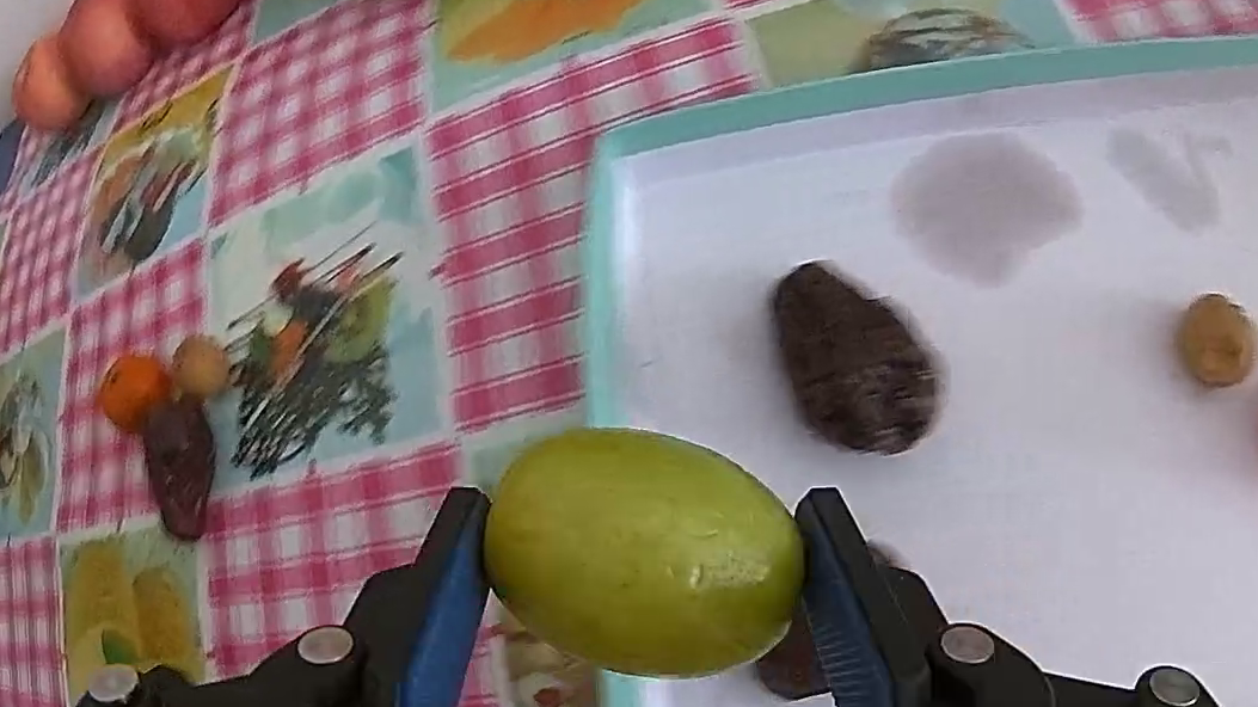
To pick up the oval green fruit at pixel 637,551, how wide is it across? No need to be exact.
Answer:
2 inches
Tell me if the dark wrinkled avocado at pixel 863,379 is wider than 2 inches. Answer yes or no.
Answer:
no
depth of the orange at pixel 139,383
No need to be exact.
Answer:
10 inches
